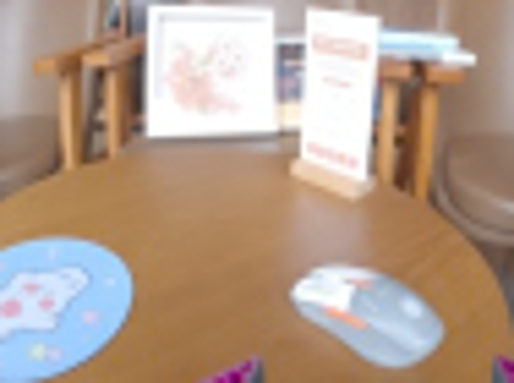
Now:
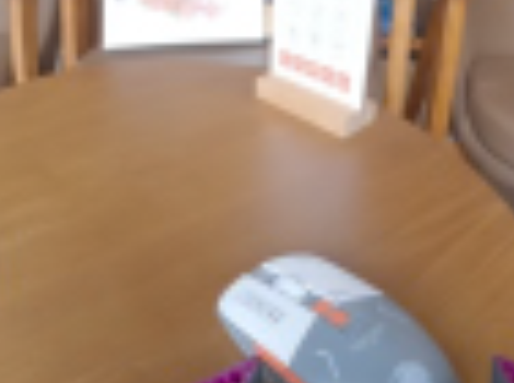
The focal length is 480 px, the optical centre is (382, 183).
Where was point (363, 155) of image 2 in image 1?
[368, 211]
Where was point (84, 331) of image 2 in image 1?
[211, 305]
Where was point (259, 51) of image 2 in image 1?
[276, 141]
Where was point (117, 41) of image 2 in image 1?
[157, 131]
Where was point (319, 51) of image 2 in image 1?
[336, 143]
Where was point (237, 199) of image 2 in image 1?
[293, 236]
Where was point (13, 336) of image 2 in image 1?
[159, 311]
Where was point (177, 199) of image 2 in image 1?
[254, 236]
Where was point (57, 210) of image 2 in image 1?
[171, 243]
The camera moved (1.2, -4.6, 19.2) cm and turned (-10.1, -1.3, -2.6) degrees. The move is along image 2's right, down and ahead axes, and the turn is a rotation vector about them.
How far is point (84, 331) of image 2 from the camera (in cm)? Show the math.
Same point in image 1: (211, 305)
Lens distortion: too large to triangulate
Depth by eye ≈ 19.9 cm
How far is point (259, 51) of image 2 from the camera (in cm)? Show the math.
Same point in image 1: (276, 141)
Lens distortion: too large to triangulate
Depth by eye ≈ 75.4 cm
